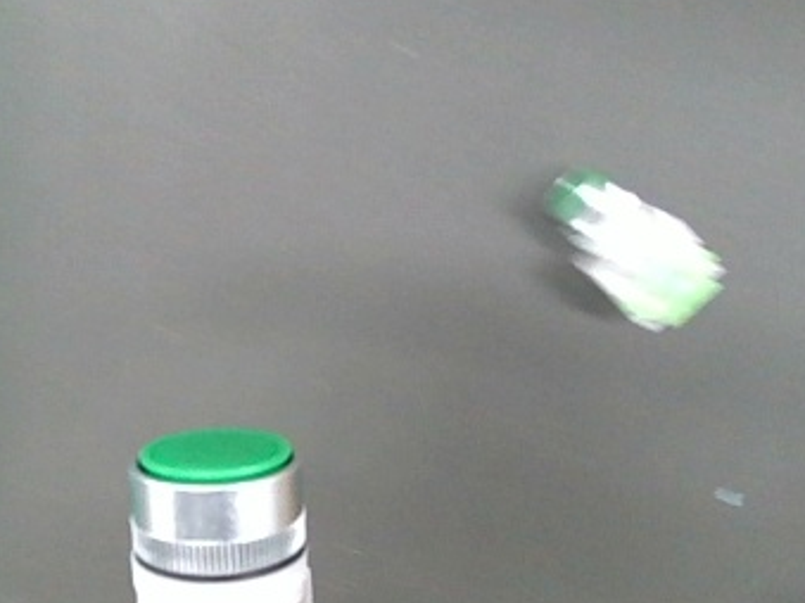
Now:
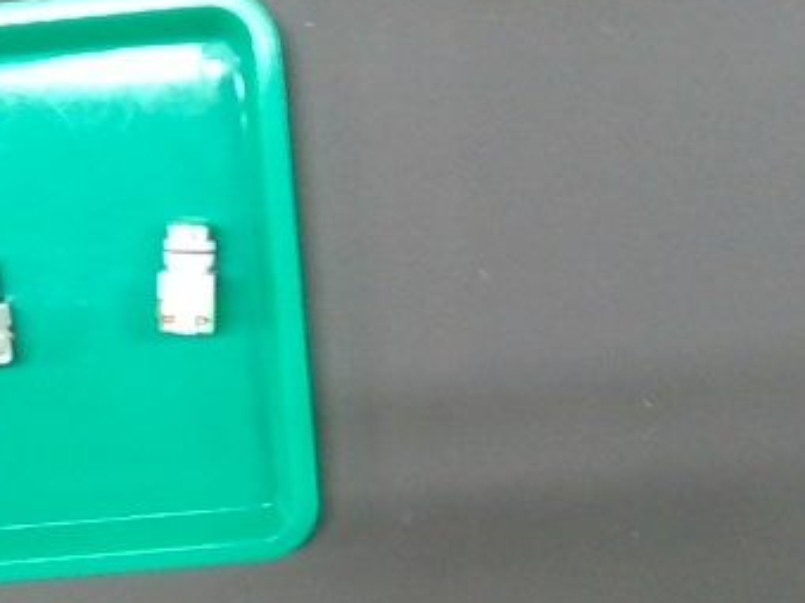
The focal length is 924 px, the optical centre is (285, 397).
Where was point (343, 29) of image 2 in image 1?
out of view
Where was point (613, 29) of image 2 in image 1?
[417, 51]
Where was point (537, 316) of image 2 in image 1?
[229, 404]
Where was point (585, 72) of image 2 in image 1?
[364, 99]
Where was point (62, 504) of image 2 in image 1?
out of view
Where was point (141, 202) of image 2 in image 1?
out of view
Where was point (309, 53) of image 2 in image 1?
out of view
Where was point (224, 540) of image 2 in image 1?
out of view
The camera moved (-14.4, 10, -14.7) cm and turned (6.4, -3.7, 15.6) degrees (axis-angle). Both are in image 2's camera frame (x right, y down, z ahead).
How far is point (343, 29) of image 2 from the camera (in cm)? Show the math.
Match in image 1: out of view, so can't triangulate
Depth by eye ≈ 51.8 cm
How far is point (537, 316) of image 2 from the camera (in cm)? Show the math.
Match in image 1: (229, 404)
Lens distortion: small
With the camera's turn undone = (229, 404) rotated by (-6.4, 3.7, -15.6) degrees = (306, 513)
Disparity in x = 306 - 537 = -231 px
Pixels from centre = 306 - 285 = 21 px
Depth = (focal length × move right - pixels from centre × move ahead) / disparity = (924 × (-14.4) - 21 × (-14.7)) / (-231) = (-13305.6 - (-308.7)) / (-231) = -12996.9 / (-231) = 56.3 cm
